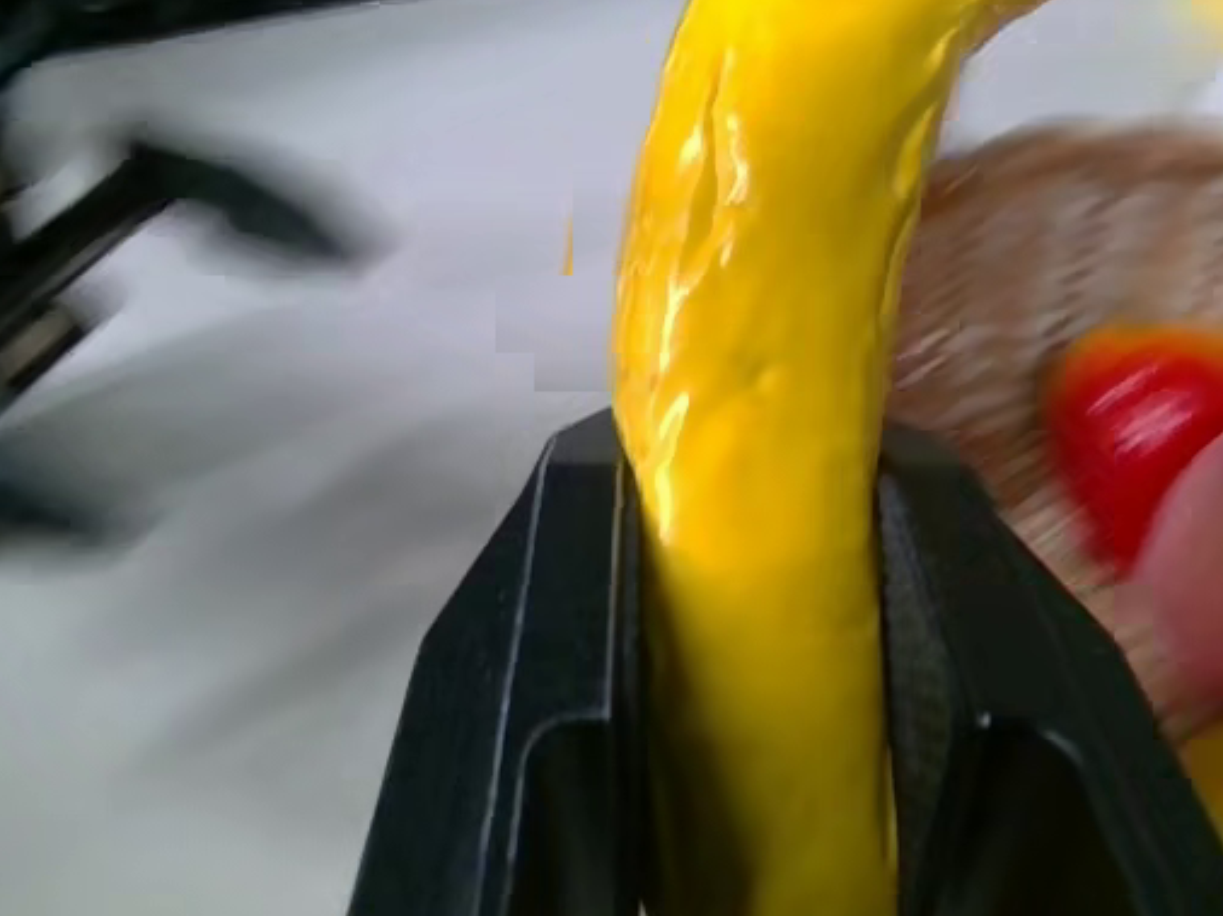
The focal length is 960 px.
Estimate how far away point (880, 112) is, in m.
0.075
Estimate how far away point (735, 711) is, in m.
0.068
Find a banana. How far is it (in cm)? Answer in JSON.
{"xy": [774, 414], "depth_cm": 7.1}
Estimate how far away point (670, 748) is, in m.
0.069
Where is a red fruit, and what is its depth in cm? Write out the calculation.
Location: (1149, 414)
Edge pixels: (1068, 495), (1203, 331)
Apparent size = √((1203 − 1068)² + (495 − 331)²) = 212 px
Physical size ≈ 5.4 cm
Depth = focal length × physical size ÷ apparent size = 960 × 5.4 ÷ 212 = 24.5 cm
